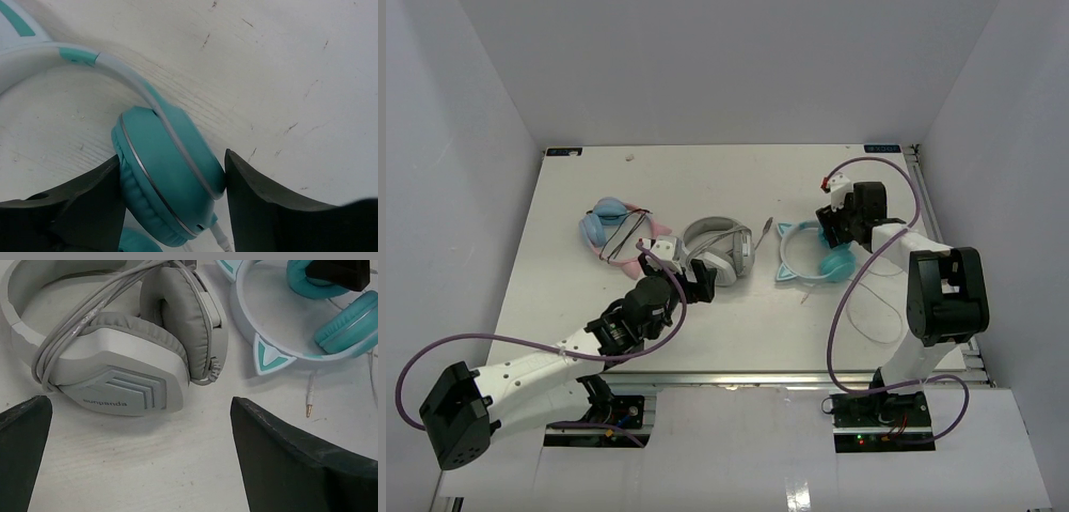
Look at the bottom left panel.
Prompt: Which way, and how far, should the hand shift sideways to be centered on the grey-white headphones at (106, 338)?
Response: left 0.027 metres

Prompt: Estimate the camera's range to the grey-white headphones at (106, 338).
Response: ~0.244 metres

